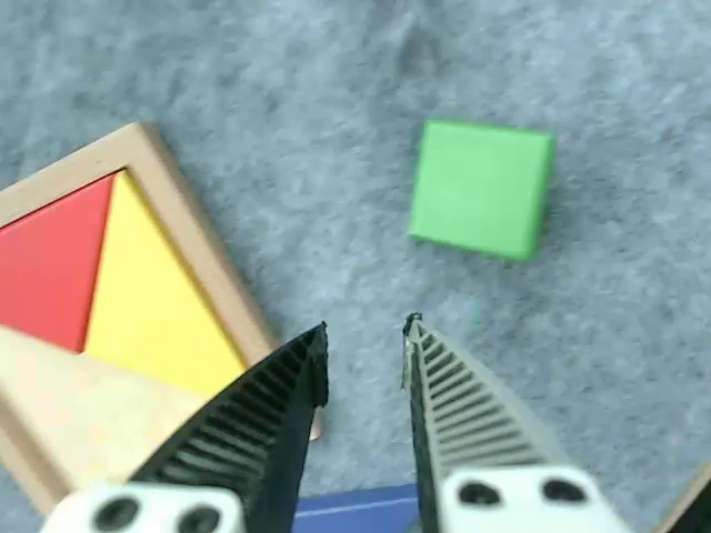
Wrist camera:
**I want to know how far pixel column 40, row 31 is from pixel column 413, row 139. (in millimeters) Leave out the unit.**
119

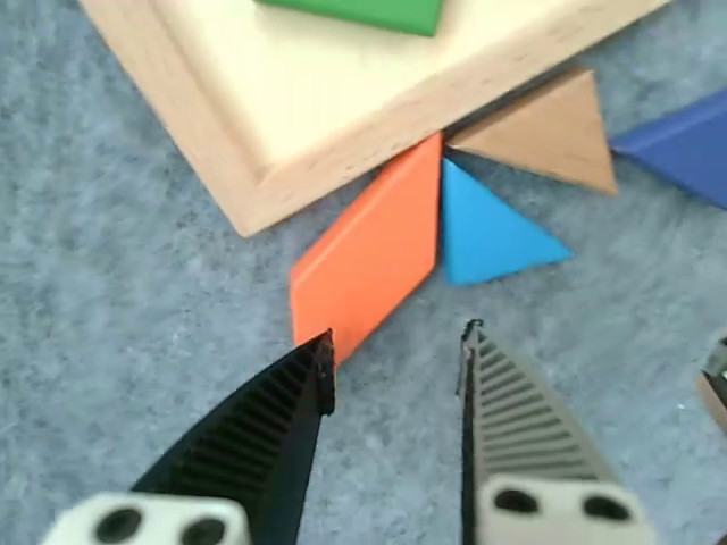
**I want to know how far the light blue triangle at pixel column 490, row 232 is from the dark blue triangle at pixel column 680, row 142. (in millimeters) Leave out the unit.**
52

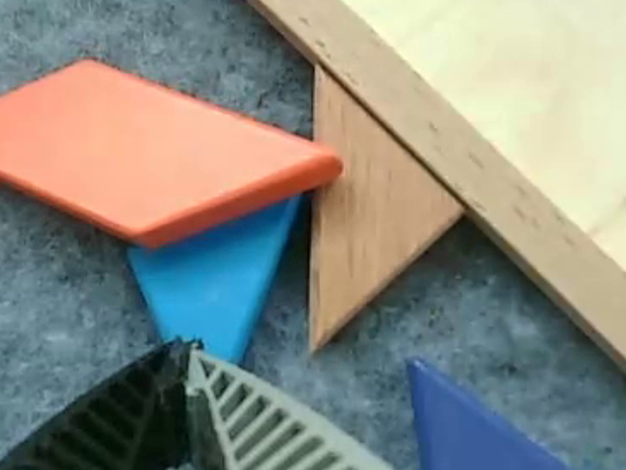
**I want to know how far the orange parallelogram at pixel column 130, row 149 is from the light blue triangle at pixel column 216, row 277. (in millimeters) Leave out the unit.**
25

